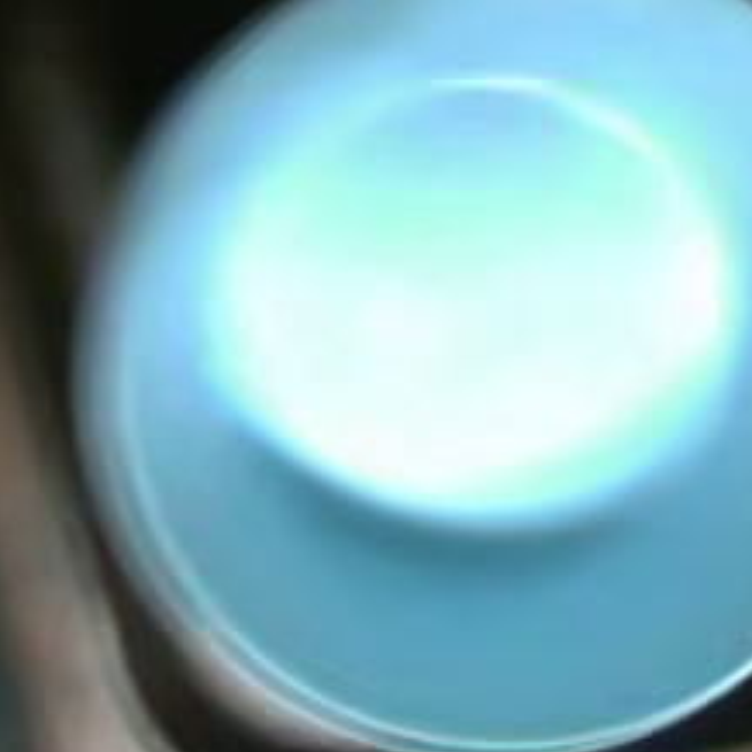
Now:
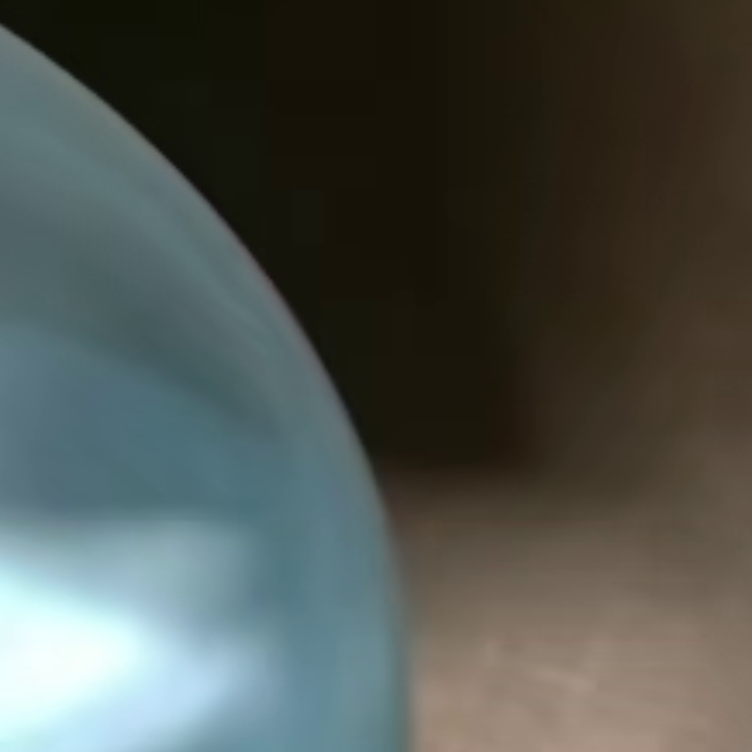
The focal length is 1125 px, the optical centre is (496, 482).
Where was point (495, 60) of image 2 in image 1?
out of view
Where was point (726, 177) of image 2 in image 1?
out of view
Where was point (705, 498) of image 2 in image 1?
out of view
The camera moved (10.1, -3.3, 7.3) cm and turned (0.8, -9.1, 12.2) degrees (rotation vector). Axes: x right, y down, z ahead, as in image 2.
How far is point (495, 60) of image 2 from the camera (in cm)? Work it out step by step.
In image 1: out of view, so can't triangulate
Depth ≈ 12.3 cm
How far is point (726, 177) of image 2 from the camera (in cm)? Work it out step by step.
In image 1: out of view, so can't triangulate
Depth ≈ 12.8 cm
